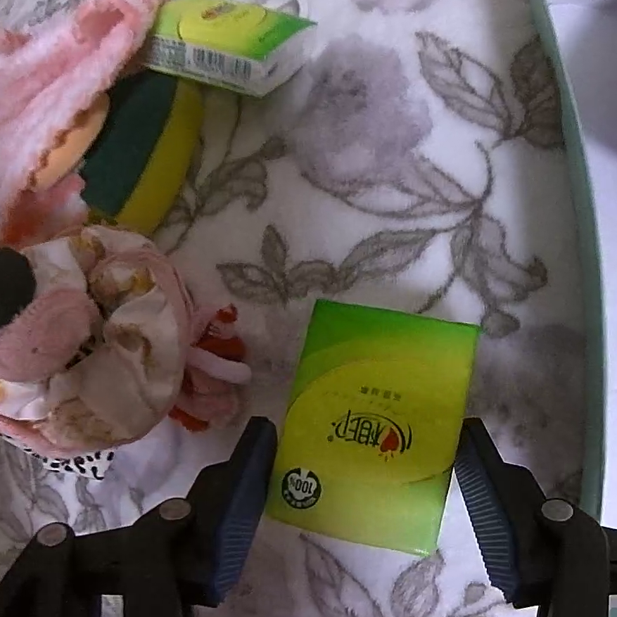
<question>In top-left-origin pixel coordinates, would checking whether the y of the green tissue pack exceeds the y of the yellow-green sponge return true?</question>
<answer>yes</answer>
<question>If you rotated the image a full 360 degrees, which side of the green tissue pack would the yellow-green sponge be on, right or left?</question>
<answer>left</answer>
<question>After the wrist spins the camera 180 degrees about its viewing axis, where does the yellow-green sponge appear, right or left?</question>
<answer>right</answer>
<question>If the robot kept only the left half of the image, would the part of the teal-rimmed white tray at (586, 212) still be visible?</question>
<answer>no</answer>
